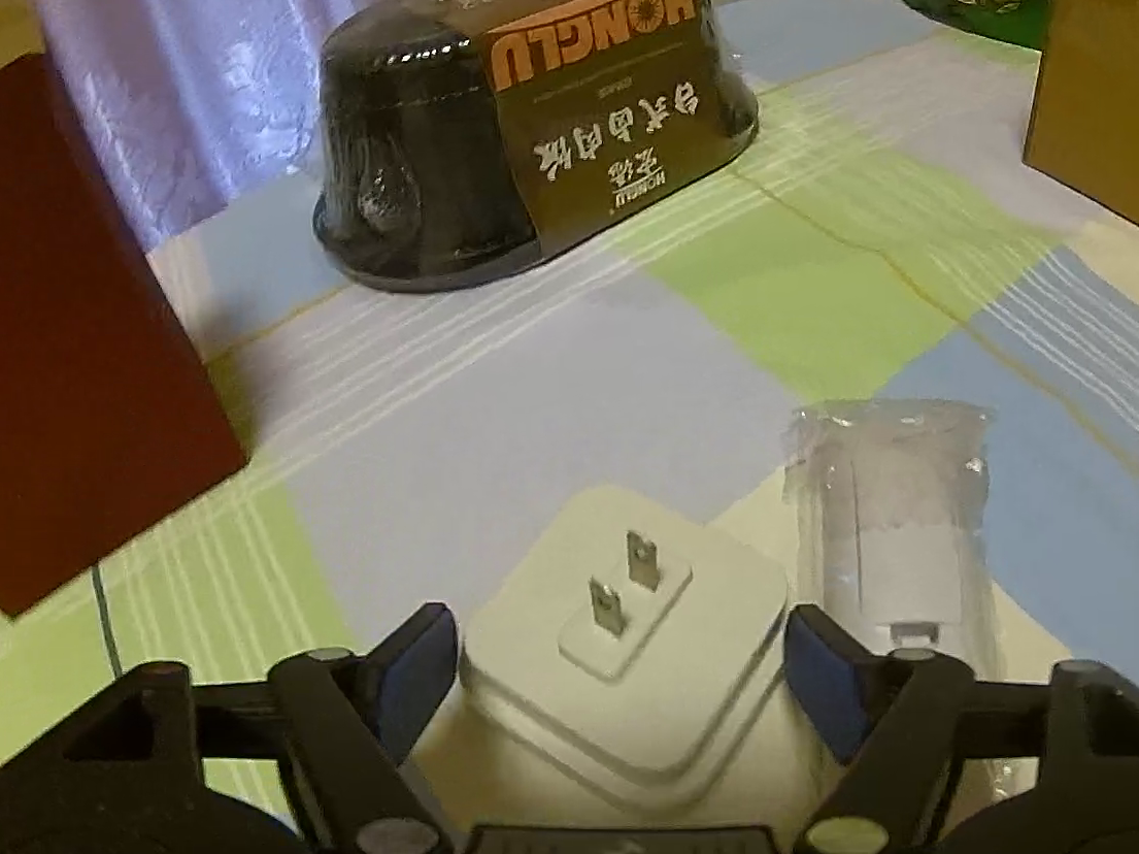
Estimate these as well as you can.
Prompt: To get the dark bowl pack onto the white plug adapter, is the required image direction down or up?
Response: Down

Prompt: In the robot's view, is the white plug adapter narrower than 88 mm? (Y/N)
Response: Y

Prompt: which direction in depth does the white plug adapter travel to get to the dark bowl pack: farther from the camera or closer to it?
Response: Farther

